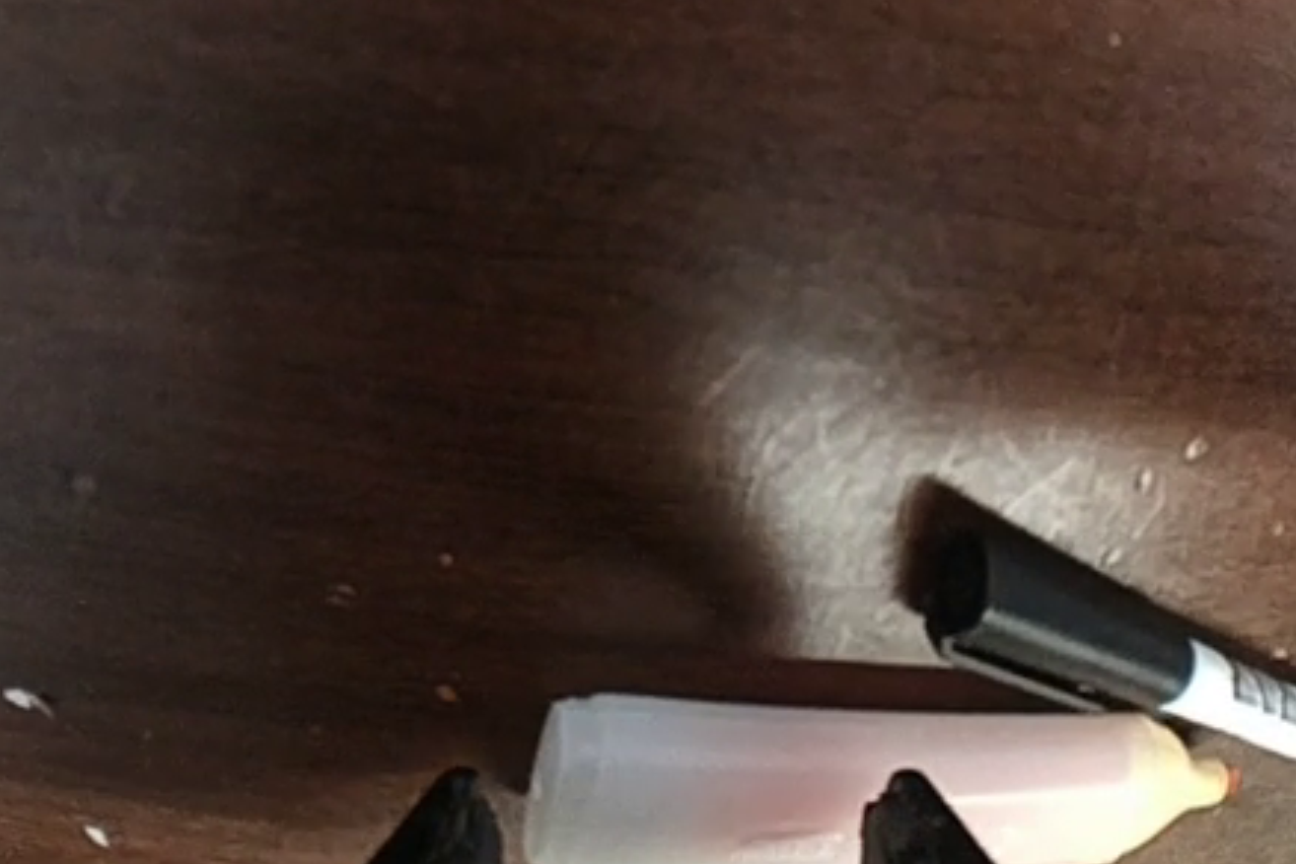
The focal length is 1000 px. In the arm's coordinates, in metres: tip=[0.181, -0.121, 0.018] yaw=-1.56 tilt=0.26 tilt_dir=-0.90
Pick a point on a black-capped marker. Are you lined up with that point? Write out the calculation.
Black-capped marker: at (1045, 616)
Where the gripper would land: (681, 818)
Gap right in the image ≈ 0.042 m
Gap up in the image ≈ 0.015 m
Image right, in the arm's axes = (cos(yaw), sin(yaw)) = (cos(-1.56), sin(-1.56)) = (0.011, -1.000)
Image up, in the arm's axes = (-sin(yaw), cos(yaw)) = (1.000, 0.011)
Move = gap right × image right + gap up × image up = 0.042 × (0.011, -1.000) + 0.015 × (1.000, 0.011) = (0.015, -0.042) m
New position = tip + move = (0.181, -0.121) + (0.015, -0.042) = (0.196, -0.163) m
Length of the move = √(0.015² + (-0.042)²) = 0.045 m
Lined up (within 0.02 m)? 0.045 ≥ 0.02, so no
